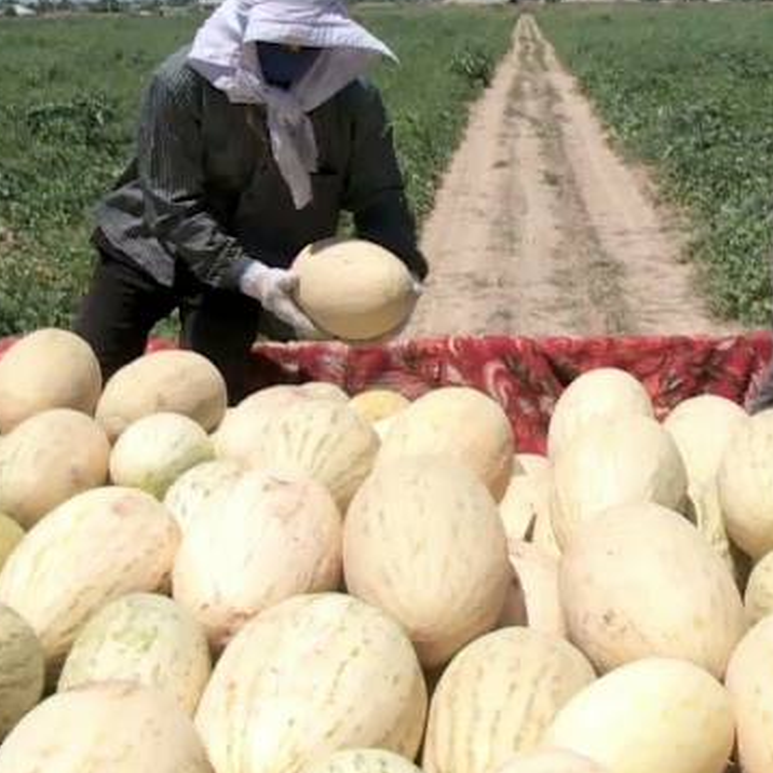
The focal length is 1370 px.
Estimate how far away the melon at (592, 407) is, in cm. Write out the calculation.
Opposite edges: (546, 445), (652, 402)
Physical size: about 29.1 cm
Apparent size = sqrt((652 - 546)^2 + (445 - 402)^2) = 114 px
Distance from the camera = focal length * physical size / apparent size = 1370 * 29.1 / 114 = 349.7 cm
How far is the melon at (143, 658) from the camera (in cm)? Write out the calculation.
Opposite edges: (61, 666), (212, 665)
Physical size: about 24.5 cm
Apparent size = sqrt((212 - 61)^2 + (666 - 665)^2) = 151 px
Distance from the camera = focal length * physical size / apparent size = 1370 * 24.5 / 151 = 222.3 cm
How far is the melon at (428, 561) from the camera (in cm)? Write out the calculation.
Opposite edges: (427, 454), (428, 669)
Physical size: about 37.9 cm
Apparent size = sqrt((428 - 427)^2 + (669 - 454)^2) = 215 px
Distance from the camera = focal length * physical size / apparent size = 1370 * 37.9 / 215 = 241.5 cm
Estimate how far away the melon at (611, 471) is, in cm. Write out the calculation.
Opposite edges: (550, 504), (685, 465)
Physical size: about 29.8 cm
Apparent size = sqrt((685 - 550)^2 + (504 - 465)^2) = 141 px
Distance from the camera = focal length * physical size / apparent size = 1370 * 29.8 / 141 = 289.5 cm
